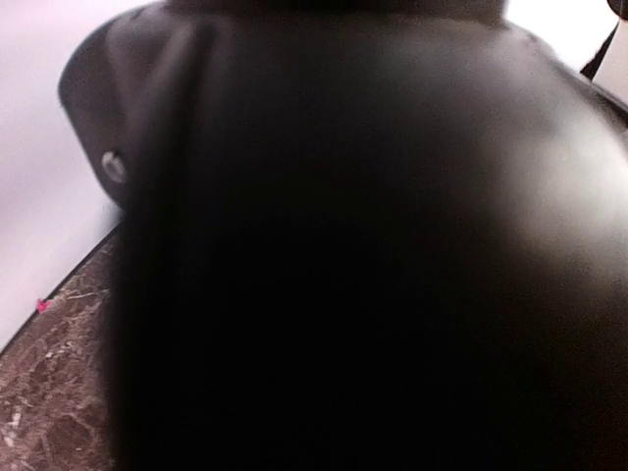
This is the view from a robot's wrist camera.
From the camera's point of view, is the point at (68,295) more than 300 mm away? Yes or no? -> yes
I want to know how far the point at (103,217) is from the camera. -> Approximately 491 mm.
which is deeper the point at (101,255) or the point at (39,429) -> The point at (101,255), it's more distant.
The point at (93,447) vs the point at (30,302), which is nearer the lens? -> The point at (93,447) is closer.
